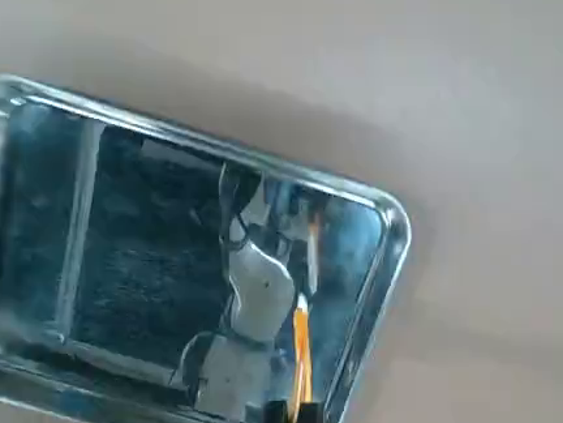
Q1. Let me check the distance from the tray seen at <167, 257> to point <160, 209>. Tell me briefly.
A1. approx 3.2 centimeters

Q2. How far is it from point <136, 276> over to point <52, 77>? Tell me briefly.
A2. Roughly 13.0 centimeters in a straight line.

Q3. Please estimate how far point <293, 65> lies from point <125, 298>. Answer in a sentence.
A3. I'd say 18.4 centimeters.

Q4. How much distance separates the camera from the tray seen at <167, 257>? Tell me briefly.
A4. 33.1 centimeters.

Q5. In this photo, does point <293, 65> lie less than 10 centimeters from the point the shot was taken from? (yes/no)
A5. no

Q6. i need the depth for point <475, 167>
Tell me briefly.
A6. Estimated at 30.2 centimeters.

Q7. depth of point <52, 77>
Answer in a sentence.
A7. It's about 31.8 centimeters away.

